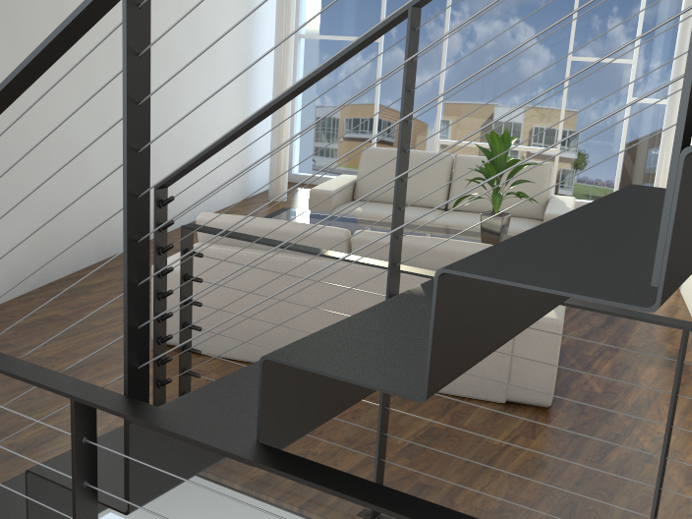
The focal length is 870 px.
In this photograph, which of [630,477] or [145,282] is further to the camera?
[630,477]

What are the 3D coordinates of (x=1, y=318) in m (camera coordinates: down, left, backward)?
(0.26, 1.51, -3.75)

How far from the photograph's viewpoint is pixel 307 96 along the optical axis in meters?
7.76

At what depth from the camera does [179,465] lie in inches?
57.5

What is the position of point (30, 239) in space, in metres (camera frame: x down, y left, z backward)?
(-0.10, 1.52, -4.13)

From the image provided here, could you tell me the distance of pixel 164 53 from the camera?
208 inches

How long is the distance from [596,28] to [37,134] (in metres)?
4.72

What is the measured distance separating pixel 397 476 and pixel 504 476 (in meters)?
0.33

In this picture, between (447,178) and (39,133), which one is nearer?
(39,133)

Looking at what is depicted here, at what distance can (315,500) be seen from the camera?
243cm

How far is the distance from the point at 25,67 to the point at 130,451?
2.01 ft

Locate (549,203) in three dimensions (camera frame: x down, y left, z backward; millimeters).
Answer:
(-342, -1257, -5464)

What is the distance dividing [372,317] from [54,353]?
237cm

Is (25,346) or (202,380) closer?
(202,380)

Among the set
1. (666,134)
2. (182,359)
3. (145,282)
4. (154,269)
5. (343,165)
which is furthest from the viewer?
(343,165)

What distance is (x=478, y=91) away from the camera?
24.3ft

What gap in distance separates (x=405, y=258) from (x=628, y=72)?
458 centimetres

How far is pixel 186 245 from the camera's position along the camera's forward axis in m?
2.53

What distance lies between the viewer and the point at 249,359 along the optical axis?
3427mm

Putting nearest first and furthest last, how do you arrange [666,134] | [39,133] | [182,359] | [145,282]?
1. [145,282]
2. [182,359]
3. [39,133]
4. [666,134]

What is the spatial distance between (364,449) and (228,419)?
1474mm

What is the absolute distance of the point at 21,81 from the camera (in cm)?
135

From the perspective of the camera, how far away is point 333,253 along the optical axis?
7.53 feet
